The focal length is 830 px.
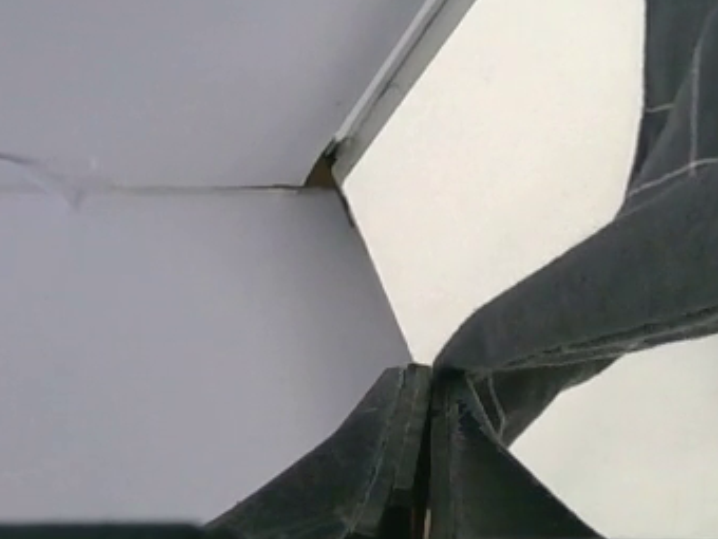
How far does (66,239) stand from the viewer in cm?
41.8

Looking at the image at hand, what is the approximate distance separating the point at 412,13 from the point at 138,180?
16.5cm

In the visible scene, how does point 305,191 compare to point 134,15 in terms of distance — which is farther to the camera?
point 305,191

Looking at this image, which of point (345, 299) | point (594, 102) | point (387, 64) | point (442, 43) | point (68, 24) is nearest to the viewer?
point (594, 102)

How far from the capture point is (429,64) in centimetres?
38.8

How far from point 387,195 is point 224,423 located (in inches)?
5.42

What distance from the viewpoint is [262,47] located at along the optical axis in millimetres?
393

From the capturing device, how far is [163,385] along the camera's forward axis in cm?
39.9

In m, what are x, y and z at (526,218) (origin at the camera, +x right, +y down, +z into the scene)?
(0.070, -0.021, 0.341)

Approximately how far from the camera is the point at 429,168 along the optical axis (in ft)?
1.29

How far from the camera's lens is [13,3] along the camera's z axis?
325 mm

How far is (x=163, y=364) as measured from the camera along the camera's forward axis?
1.331 feet

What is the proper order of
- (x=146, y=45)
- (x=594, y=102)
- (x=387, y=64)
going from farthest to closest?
(x=387, y=64) → (x=146, y=45) → (x=594, y=102)

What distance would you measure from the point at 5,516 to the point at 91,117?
0.574ft

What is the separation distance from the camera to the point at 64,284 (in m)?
0.41

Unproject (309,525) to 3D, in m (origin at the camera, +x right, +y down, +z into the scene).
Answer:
(-0.005, 0.024, 0.078)

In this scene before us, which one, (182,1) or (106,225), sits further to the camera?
(106,225)

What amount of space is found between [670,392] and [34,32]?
0.913 feet

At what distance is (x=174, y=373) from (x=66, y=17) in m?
0.16

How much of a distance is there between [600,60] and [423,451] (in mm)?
238

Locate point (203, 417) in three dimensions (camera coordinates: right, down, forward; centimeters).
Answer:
(-7.2, 7.0, 40.0)

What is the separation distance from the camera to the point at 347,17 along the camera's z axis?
1.296 feet

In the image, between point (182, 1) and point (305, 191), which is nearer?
point (182, 1)
